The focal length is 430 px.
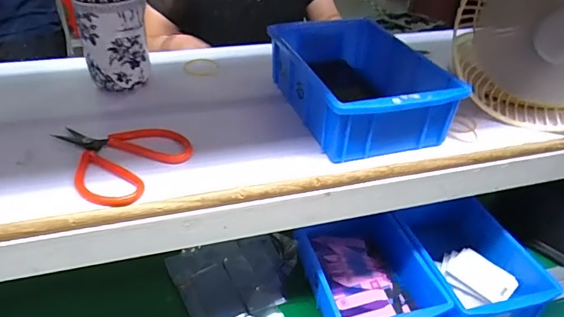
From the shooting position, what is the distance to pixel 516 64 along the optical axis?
0.458m

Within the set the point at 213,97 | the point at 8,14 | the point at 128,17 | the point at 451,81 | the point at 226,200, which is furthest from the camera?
the point at 8,14

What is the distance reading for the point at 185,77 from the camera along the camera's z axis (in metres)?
0.517

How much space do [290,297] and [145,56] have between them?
333mm

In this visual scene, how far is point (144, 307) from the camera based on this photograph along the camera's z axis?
0.888 metres

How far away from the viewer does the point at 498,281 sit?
0.540m

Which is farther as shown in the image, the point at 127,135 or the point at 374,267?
the point at 374,267

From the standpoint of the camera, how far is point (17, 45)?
1348 millimetres

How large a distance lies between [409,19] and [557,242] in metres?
1.071

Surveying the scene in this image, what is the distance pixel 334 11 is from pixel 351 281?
0.763 meters

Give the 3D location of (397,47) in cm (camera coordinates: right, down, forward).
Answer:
(12.6, -12.0, 47.2)

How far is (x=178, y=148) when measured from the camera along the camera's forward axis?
1.274ft

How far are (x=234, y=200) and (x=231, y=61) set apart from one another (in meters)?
0.254

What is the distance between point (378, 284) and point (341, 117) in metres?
0.274

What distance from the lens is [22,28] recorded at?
52.04 inches

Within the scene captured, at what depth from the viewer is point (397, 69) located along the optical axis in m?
0.480

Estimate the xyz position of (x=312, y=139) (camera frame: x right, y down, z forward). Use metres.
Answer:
(0.030, -0.019, 0.430)

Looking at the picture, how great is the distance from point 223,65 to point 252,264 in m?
0.260

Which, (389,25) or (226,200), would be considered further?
(389,25)

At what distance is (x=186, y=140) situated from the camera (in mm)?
394

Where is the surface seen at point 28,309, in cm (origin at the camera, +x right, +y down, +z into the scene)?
(-45.4, 26.9, 77.6)

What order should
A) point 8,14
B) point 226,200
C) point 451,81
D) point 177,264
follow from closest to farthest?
1. point 226,200
2. point 451,81
3. point 177,264
4. point 8,14

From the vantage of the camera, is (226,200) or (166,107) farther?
(166,107)
